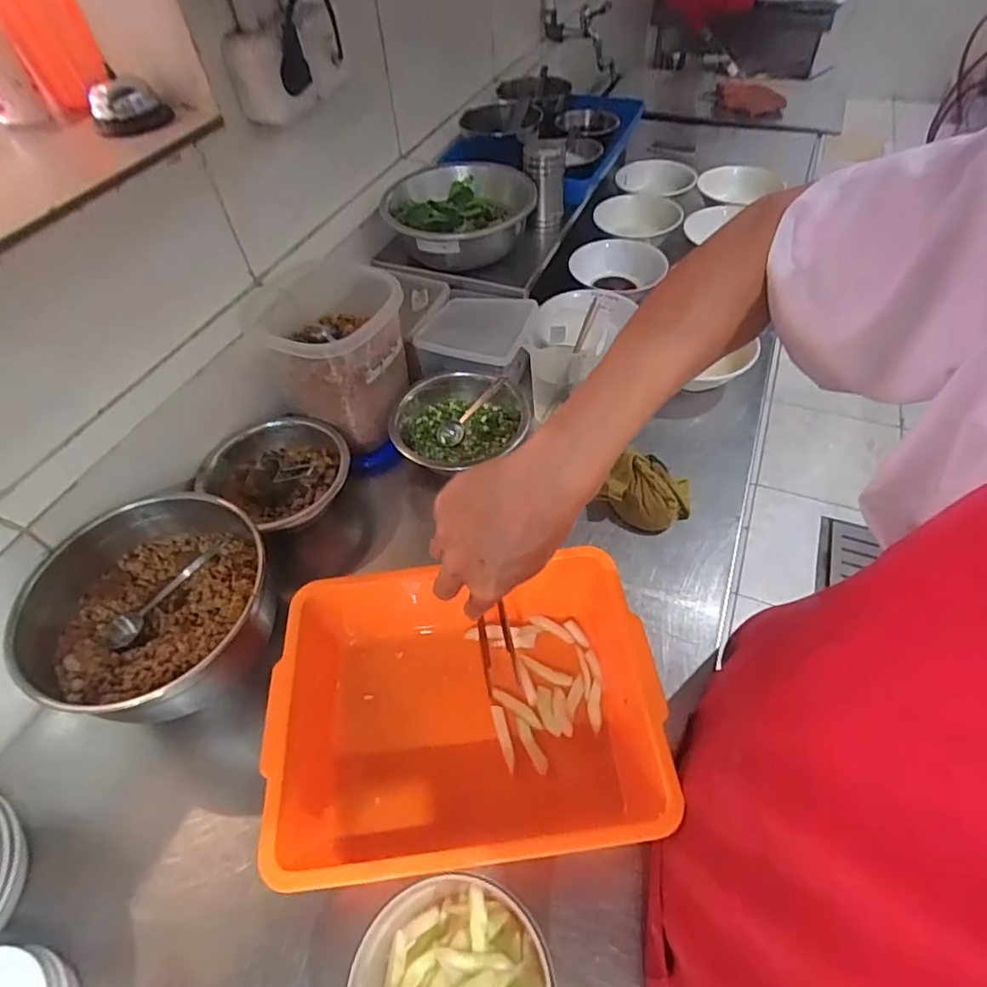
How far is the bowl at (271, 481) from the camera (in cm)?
66.6
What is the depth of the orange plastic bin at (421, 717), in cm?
48.6
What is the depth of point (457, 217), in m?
0.774
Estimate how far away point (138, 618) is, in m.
0.552
